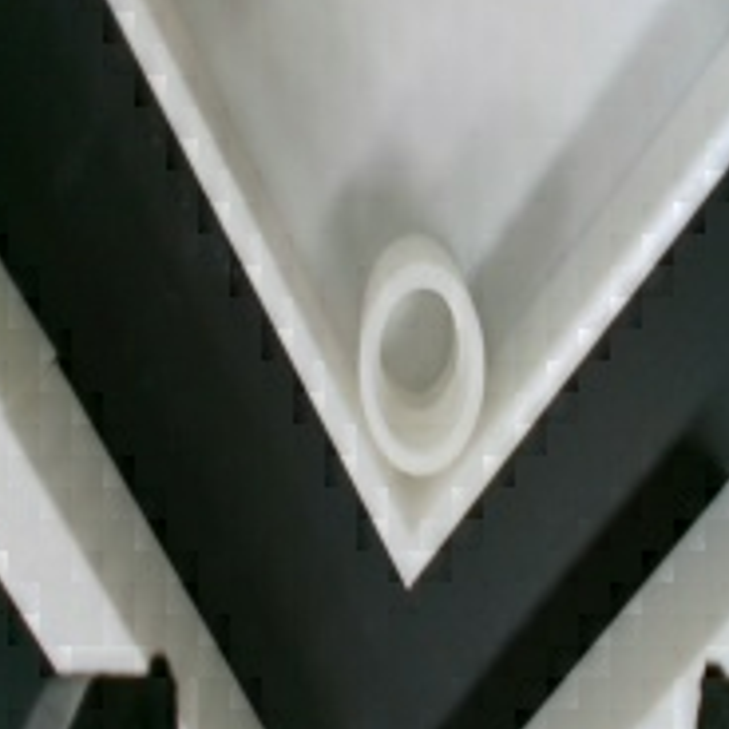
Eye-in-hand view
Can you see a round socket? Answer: yes
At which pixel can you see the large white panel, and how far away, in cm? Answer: [540, 148], 18.5cm
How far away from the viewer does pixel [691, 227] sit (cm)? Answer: roughly 18.8cm
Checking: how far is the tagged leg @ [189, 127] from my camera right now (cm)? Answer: not in frame
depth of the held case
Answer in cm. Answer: not visible
